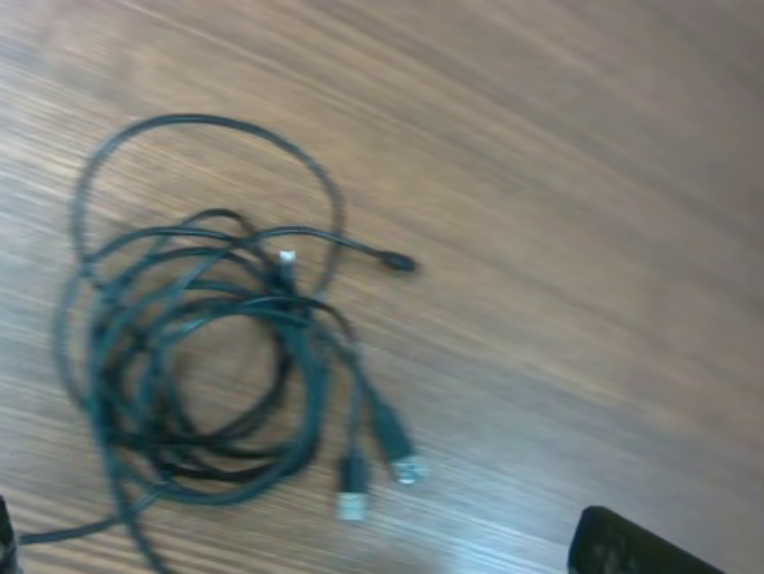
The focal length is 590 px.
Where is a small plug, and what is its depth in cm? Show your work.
Pixel: (353, 468)
Endpoints: (351, 520), (355, 452)
Size in the image = sqrt((355 - 351)**2 + (520 - 452)**2) = 68 px
Physical size ~ 3.2 cm
Distance = focal length * physical size / size in the image = 590 * 3.2 / 68 = 27.8 cm
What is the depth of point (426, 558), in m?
0.29
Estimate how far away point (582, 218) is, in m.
0.36
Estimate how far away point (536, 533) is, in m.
0.31
